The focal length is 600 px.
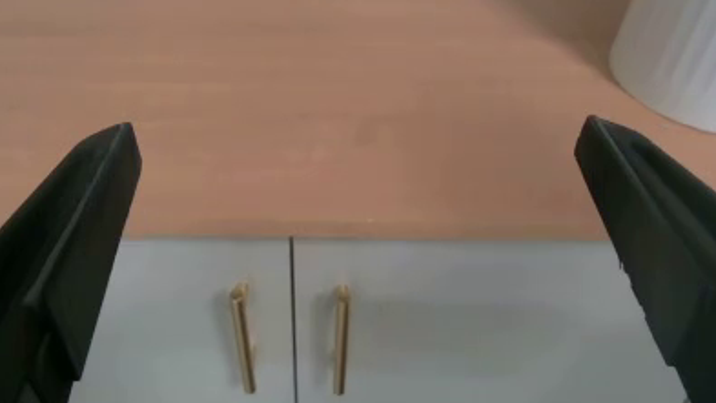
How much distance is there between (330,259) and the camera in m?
0.41

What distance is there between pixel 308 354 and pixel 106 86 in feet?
0.94

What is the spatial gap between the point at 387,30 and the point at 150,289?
1.015ft

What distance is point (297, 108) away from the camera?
454 millimetres

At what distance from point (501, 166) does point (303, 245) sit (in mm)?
148

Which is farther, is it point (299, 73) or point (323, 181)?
point (299, 73)

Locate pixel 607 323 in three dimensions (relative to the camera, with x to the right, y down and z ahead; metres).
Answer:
(0.205, 0.100, 0.514)

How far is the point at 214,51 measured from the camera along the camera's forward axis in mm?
506

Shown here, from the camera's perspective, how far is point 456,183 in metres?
0.41

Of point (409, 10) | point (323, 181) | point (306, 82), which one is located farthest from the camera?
point (409, 10)

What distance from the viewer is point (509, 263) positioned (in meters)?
0.42

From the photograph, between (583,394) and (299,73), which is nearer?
(299,73)

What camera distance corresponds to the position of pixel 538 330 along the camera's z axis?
0.51m

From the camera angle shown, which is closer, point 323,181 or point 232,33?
point 323,181

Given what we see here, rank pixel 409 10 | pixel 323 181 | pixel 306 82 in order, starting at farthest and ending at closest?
pixel 409 10 → pixel 306 82 → pixel 323 181

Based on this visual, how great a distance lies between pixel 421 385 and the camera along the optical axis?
23.72 inches

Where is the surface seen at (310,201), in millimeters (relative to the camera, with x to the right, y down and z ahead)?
(-32, -1, 388)

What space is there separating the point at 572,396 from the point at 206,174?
1.523 ft

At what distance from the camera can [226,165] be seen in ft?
1.34

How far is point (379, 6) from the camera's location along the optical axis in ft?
1.90

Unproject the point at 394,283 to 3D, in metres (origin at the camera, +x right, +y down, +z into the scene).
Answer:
(0.025, 0.058, 0.436)

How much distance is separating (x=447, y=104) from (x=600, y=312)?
207 millimetres

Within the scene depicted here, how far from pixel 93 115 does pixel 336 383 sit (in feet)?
1.05
